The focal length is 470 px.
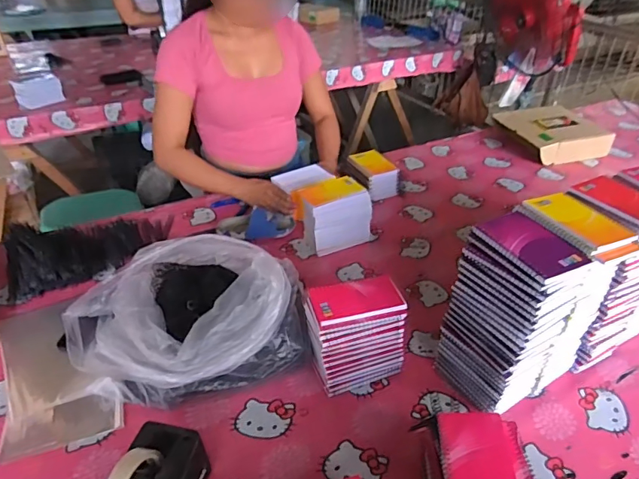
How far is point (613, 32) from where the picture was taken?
2.04 meters

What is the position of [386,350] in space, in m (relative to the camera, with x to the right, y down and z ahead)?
(0.107, 0.178, 0.718)

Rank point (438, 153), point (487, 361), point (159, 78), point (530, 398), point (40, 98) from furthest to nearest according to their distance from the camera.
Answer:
point (40, 98), point (438, 153), point (159, 78), point (530, 398), point (487, 361)

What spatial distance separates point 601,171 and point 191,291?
1363 millimetres

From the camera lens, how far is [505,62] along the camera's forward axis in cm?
251.3

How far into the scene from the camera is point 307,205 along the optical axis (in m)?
1.05

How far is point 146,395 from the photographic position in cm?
72.2

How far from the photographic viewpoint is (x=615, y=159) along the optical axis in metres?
1.50

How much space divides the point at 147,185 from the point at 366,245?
1.77m

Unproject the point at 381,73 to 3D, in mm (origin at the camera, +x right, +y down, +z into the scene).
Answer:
(342, -873, 2621)

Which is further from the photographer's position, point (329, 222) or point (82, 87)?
point (82, 87)

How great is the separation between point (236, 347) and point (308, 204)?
0.46m

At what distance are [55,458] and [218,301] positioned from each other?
0.32 m

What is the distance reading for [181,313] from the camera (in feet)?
2.35

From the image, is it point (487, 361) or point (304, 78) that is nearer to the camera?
point (487, 361)

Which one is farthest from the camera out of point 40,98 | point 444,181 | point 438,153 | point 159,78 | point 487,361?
point 40,98

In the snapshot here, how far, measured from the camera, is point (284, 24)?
130.6cm

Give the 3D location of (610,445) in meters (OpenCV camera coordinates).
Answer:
(0.439, 0.311, 0.639)

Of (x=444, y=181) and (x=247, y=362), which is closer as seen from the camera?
(x=247, y=362)

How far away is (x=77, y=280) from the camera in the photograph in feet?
3.26

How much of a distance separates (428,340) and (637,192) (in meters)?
0.41

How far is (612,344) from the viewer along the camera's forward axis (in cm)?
76.5

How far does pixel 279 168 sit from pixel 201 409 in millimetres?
814
